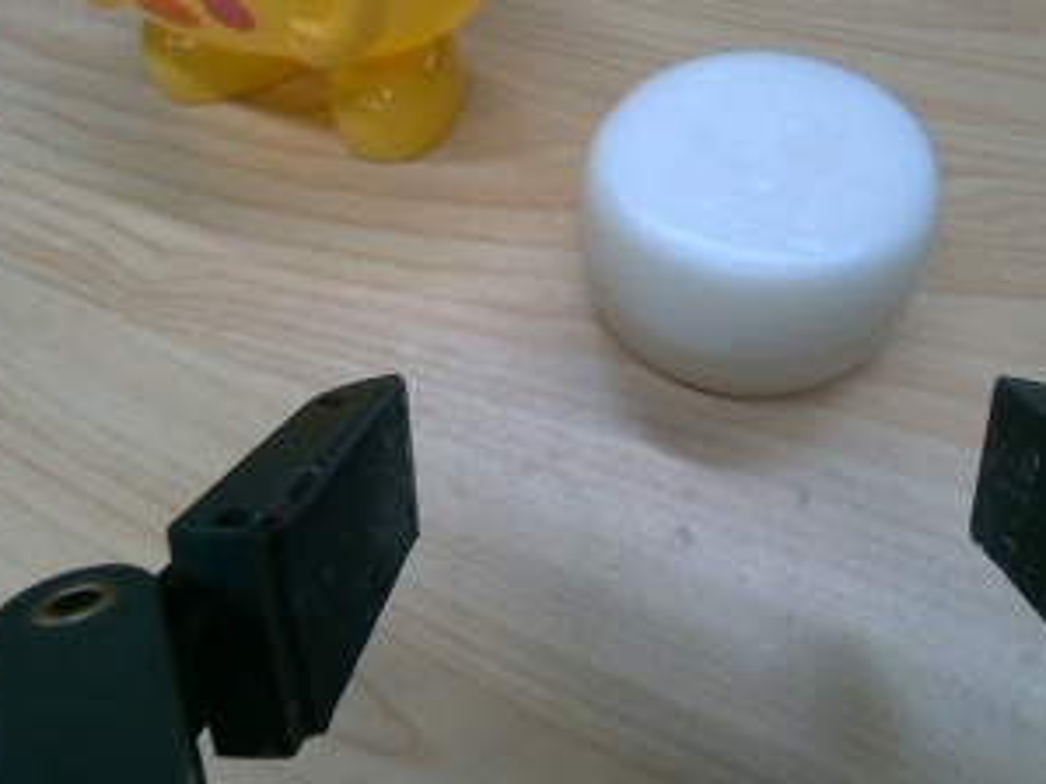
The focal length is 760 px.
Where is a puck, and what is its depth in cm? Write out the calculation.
Location: (764, 211)
Edges: (585, 225), (932, 225)
Size in pixels = 932 - 585 = 347 px
Real size: about 5.9 cm
Distance = focal length * real size / size in pixels = 760 * 5.9 / 347 = 12.9 cm
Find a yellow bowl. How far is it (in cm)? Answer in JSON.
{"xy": [313, 29], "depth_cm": 15.2}
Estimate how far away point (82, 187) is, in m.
0.185
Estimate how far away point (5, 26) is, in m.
0.223
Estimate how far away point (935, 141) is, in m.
0.191
